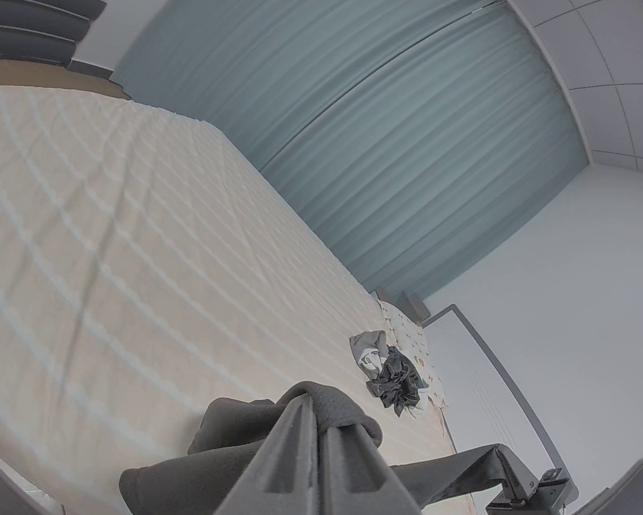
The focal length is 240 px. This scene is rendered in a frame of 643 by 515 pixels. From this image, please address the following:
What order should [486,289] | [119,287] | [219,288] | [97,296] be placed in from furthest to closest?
[486,289] → [219,288] → [119,287] → [97,296]

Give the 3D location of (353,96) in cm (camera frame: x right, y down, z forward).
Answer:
(22.3, -111.3, 147.2)

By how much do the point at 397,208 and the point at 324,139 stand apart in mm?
730

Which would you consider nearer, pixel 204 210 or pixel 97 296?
pixel 97 296

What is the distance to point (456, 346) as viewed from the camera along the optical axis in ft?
4.54

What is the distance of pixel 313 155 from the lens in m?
1.62

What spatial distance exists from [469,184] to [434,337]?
3.942ft

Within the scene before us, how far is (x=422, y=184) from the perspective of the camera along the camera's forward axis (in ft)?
5.50

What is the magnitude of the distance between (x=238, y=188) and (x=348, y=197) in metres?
0.99

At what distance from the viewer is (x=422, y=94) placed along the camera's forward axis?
1.44 m

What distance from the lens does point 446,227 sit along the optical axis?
179.1 centimetres

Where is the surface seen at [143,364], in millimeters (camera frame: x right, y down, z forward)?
(-221, 128, 232)

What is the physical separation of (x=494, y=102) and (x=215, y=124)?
210.8 cm

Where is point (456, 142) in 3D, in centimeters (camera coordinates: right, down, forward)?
(100.0, -86.9, 154.8)

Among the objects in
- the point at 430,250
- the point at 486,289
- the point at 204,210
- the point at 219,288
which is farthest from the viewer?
the point at 430,250

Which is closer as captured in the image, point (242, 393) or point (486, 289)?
point (242, 393)

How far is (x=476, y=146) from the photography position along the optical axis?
1548 mm

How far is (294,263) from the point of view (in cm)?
87.1

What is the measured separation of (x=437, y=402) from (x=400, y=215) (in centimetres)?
130.6

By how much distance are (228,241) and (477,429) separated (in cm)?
139.9

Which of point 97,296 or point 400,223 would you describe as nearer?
point 97,296

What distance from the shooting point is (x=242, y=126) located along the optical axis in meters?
1.55

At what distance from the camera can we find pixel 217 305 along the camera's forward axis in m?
0.42
